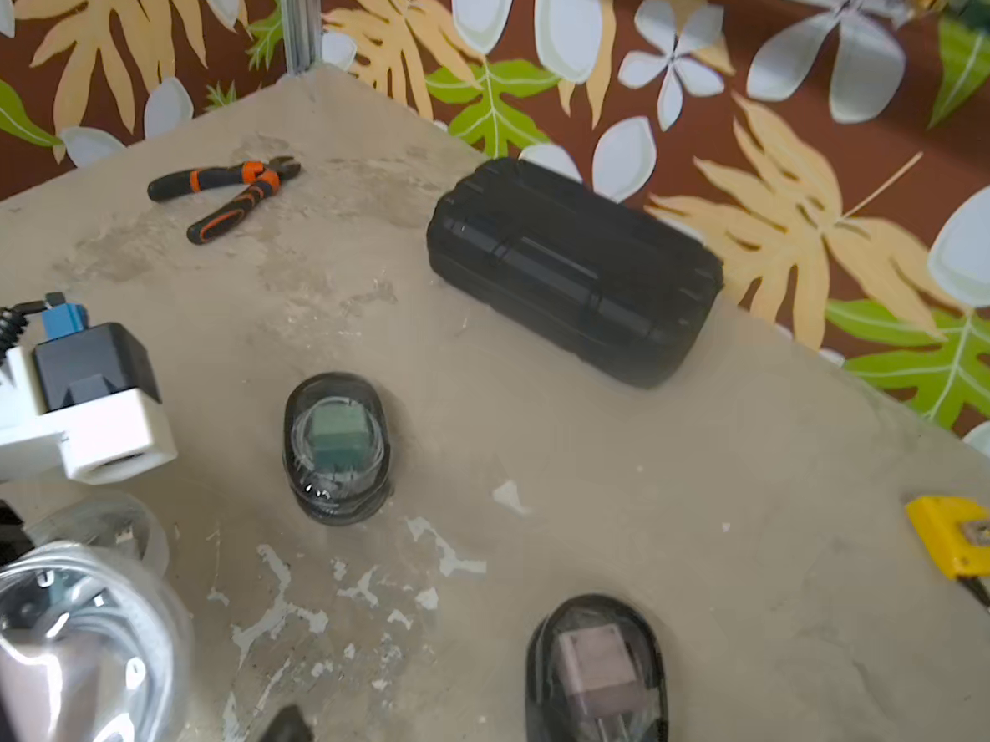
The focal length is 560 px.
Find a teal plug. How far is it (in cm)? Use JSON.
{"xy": [334, 445], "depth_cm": 40.0}
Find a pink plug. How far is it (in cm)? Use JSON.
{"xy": [599, 688], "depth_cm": 32.6}
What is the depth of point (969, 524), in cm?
41.5
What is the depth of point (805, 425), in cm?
48.4
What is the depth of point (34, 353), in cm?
19.1
